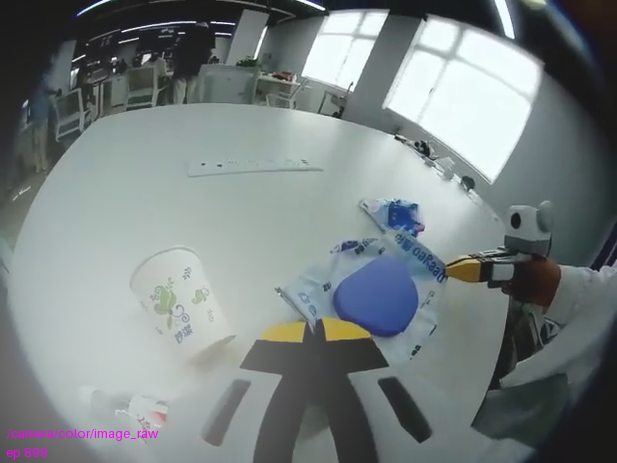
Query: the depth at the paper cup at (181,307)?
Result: approximately 11.1 cm
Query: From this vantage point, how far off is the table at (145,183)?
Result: approximately 24.6 cm
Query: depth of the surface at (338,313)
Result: approximately 14.1 cm
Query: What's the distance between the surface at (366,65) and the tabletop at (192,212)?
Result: approximately 336.8 cm
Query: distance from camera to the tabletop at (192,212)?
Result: approximately 24.5 cm
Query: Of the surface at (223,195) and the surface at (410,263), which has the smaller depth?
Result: the surface at (410,263)
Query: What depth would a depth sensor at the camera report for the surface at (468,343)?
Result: approximately 22.4 cm
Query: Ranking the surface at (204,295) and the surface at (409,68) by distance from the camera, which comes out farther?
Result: the surface at (409,68)
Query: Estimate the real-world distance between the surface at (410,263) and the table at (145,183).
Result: approximately 41.7 cm
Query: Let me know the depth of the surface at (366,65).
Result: approximately 228.8 cm
